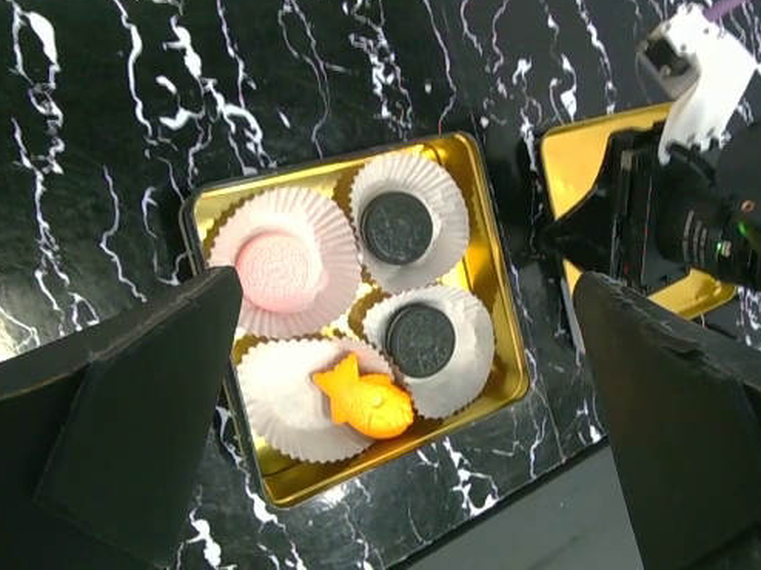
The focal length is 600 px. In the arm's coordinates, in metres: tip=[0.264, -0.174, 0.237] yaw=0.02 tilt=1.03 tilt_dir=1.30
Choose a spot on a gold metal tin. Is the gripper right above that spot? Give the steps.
Gold metal tin: pixel (482, 270)
Spot straight below the gripper: (248, 271)
Gap right in the picture ≈ 0.146 m
Gap up in the picture ≈ 0.002 m
Picture right, in the arm's axes = (cos(yaw), sin(yaw)) = (cos(0.02), sin(0.02)) = (1.000, 0.020)
Picture up, in the arm's axes = (-sin(yaw), cos(yaw)) = (-0.020, 1.000)
Move = gap right * picture right + gap up * picture up = 0.146 * (1.000, 0.020) + 0.002 * (-0.020, 1.000) = (0.146, 0.005) m
Goal = tip + move = (0.264, -0.174) + (0.146, 0.005) = (0.410, -0.169) m
Length of the move = sqrt(0.146^2 + 0.005^2) = 0.146 m
Lined up (within 0.02 m)? 0.146 >= 0.02, so no
